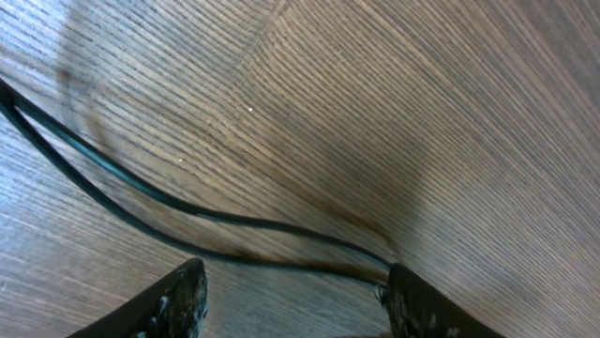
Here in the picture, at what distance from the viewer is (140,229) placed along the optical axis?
0.395 feet

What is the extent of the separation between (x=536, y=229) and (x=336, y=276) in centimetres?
12.2

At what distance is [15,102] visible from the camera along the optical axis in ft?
0.327

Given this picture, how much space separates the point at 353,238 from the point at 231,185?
0.063 m

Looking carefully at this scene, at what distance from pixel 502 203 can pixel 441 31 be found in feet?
0.315

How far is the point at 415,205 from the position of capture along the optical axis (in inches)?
5.82

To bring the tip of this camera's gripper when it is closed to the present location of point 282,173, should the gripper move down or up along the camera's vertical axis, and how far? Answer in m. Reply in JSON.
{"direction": "up", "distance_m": 0.032}

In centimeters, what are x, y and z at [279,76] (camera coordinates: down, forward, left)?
(-3.6, 11.7, 0.8)

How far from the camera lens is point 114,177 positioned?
11.3cm

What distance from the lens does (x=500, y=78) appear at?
5.52 inches

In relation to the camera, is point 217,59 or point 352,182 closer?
point 217,59

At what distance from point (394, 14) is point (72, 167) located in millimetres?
135

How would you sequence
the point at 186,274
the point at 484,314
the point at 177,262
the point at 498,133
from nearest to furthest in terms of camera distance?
the point at 186,274, the point at 177,262, the point at 498,133, the point at 484,314

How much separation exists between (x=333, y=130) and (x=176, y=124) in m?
0.062

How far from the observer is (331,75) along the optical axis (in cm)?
12.1

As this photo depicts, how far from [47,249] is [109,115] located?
2.27 inches

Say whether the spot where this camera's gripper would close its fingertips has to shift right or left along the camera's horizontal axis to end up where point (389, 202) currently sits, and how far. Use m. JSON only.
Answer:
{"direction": "right", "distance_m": 0.043}

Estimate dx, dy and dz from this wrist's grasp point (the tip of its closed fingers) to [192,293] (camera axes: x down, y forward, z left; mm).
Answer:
(1, -10, 29)

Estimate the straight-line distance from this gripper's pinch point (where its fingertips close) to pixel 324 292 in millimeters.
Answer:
62

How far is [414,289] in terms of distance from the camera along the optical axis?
2.99 inches

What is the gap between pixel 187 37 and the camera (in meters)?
0.106

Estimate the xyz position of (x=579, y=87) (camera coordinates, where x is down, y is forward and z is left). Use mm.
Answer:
(-41, 152, -141)

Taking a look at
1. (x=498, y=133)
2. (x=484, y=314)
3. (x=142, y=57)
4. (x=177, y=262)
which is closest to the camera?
(x=142, y=57)

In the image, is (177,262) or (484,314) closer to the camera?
(177,262)

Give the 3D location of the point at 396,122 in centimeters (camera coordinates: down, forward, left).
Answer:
(-2.1, 13.4, -4.2)

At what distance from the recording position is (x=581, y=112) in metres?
0.157

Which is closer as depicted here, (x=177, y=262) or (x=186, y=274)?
(x=186, y=274)
